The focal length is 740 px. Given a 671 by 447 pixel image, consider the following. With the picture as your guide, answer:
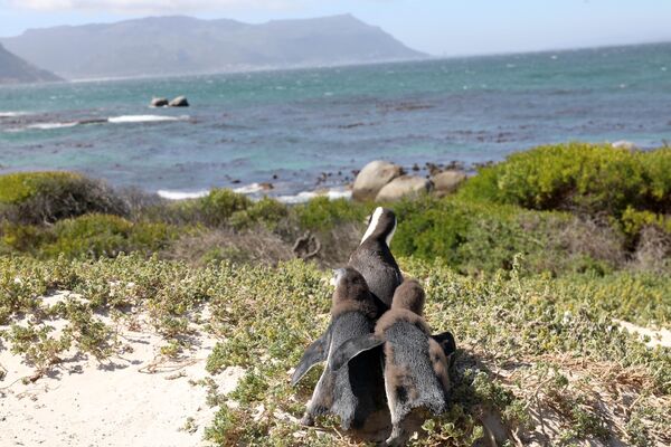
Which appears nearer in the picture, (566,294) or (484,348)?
(484,348)

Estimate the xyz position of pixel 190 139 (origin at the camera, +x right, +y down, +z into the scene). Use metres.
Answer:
(-9.12, -5.32, 46.59)

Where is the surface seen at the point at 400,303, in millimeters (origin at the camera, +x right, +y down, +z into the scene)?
(420, 513, 4750)

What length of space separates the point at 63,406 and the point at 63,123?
60385 millimetres

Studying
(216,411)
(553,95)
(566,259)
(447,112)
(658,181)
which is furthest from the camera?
(553,95)

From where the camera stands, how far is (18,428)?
5262 mm

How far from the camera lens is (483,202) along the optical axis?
1377 centimetres

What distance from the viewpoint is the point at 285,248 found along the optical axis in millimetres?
11281

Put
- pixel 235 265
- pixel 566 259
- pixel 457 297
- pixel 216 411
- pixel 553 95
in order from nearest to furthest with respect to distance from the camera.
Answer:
pixel 216 411, pixel 457 297, pixel 235 265, pixel 566 259, pixel 553 95

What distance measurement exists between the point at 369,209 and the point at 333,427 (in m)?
9.38

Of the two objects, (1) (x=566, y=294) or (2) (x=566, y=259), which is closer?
(1) (x=566, y=294)

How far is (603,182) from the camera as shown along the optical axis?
13070 millimetres

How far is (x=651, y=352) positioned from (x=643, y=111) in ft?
162

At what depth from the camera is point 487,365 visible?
209 inches

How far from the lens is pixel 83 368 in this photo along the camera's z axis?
19.2 feet

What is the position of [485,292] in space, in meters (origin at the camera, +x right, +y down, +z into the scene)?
(1.40, 0.64, 6.90)

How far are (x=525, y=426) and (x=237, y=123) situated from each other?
5239cm

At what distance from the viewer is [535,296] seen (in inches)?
264

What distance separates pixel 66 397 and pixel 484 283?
3.92 m

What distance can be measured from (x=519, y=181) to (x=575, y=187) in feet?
3.42

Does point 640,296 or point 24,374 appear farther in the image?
point 640,296

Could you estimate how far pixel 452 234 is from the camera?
11.1 meters

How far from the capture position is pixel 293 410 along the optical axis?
16.0 feet
